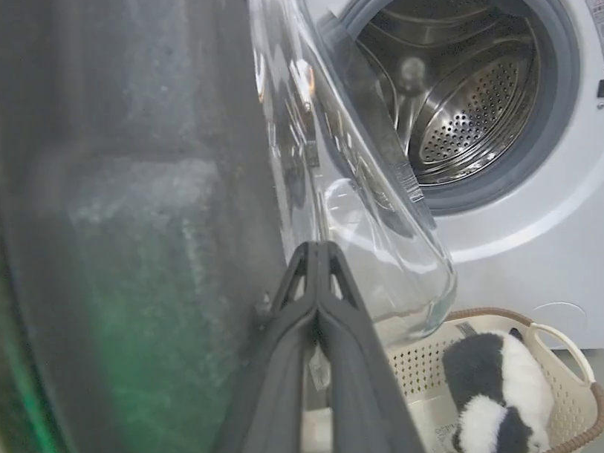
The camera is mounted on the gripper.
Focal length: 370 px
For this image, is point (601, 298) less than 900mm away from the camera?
Yes
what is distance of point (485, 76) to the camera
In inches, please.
30.3
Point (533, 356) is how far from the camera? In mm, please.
510
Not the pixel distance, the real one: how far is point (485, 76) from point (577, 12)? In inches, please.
15.3
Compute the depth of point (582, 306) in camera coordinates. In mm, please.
563
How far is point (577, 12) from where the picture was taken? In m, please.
0.398
